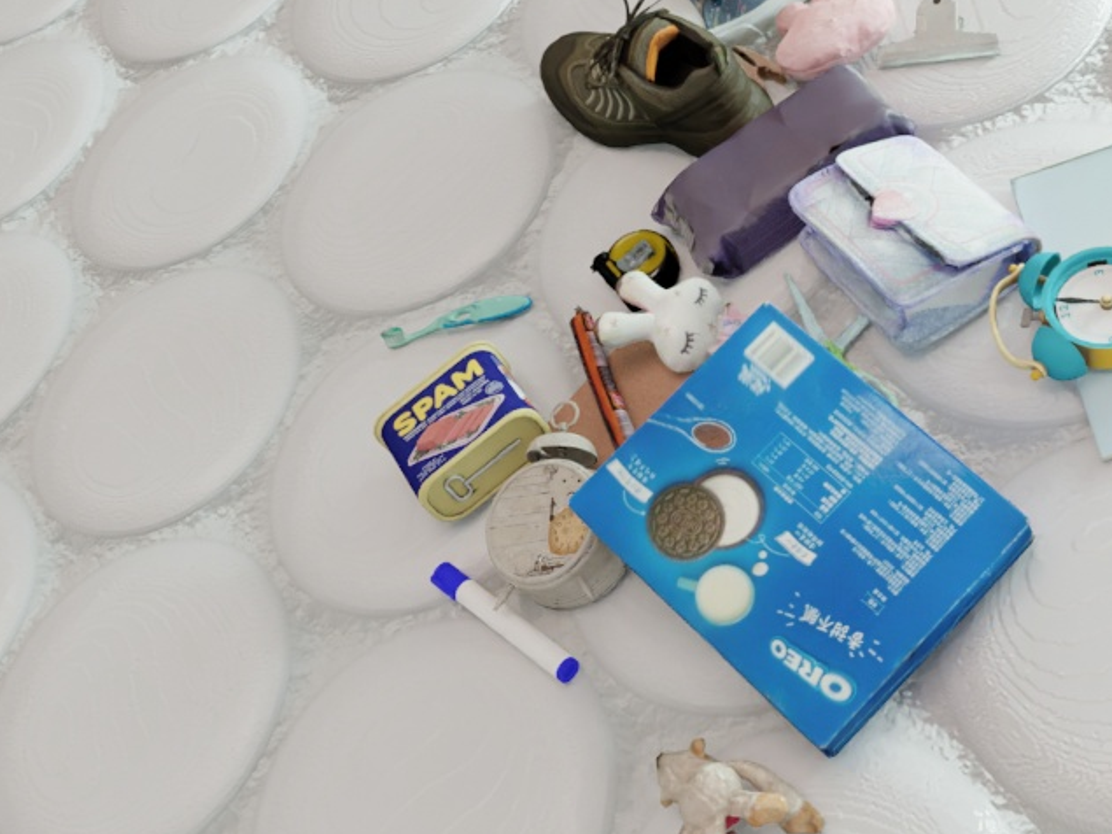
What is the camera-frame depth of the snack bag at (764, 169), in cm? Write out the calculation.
Opposite edges: (691, 250), (872, 87)
Actual span across the line of sight ≈ 19.1 cm
Span in pixels = sqrt((872 - 691)^2 + (250 - 87)^2) = 244 px
Focal length ≈ 1610 px
Depth = focal length * actual span / span in pixels = 1610 * 19.1 / 244 = 126.0 cm
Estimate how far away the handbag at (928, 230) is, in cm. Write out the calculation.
Opposite edges: (826, 166), (982, 313)
Actual span across the line of sight ≈ 15.7 cm
Span in pixels = sqrt((982 - 826)^2 + (313 - 166)^2) = 214 px
Depth = focal length * actual span / span in pixels = 1610 * 15.7 / 214 = 118.1 cm
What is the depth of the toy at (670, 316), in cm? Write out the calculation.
Opposite edges: (596, 326), (727, 327)
Actual span across the line of sight ≈ 9.8 cm
Span in pixels = sqrt((727 - 596)^2 + (327 - 326)^2) = 131 px
Depth = focal length * actual span / span in pixels = 1610 * 9.8 / 131 = 120.4 cm
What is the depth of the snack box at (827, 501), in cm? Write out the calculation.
Opposite edges: (668, 398), (937, 646)
Actual span across the line of sight ≈ 23.9 cm
Span in pixels = sqrt((937 - 668)^2 + (646 - 398)^2) = 366 px
Depth = focal length * actual span / span in pixels = 1610 * 23.9 / 366 = 105.1 cm
